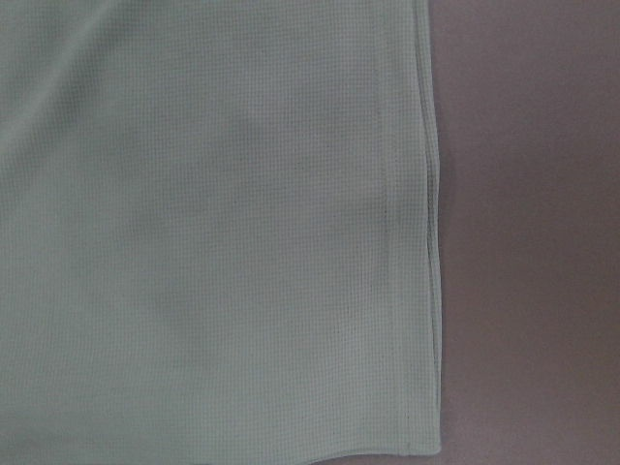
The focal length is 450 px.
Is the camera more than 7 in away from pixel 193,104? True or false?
True
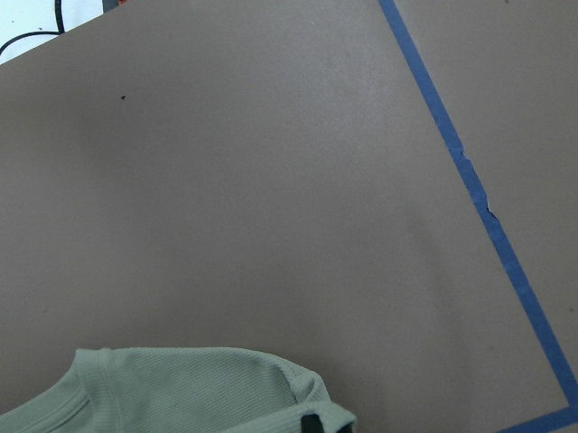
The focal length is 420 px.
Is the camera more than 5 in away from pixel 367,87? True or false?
True
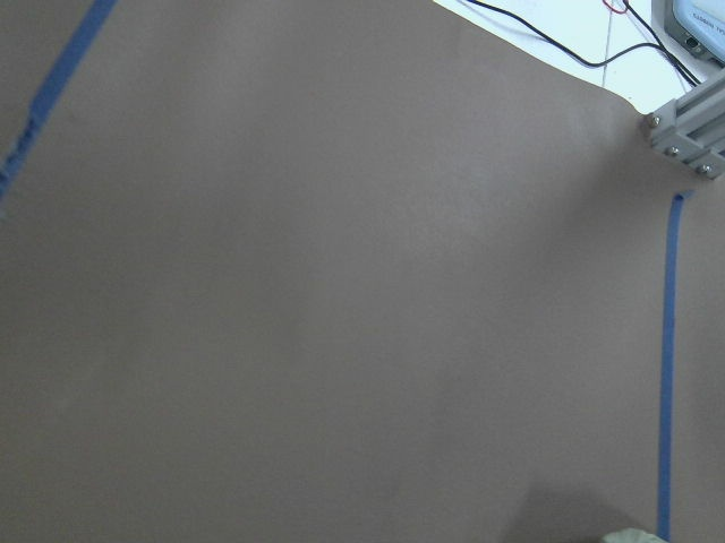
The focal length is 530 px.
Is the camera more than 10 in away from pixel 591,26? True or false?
True
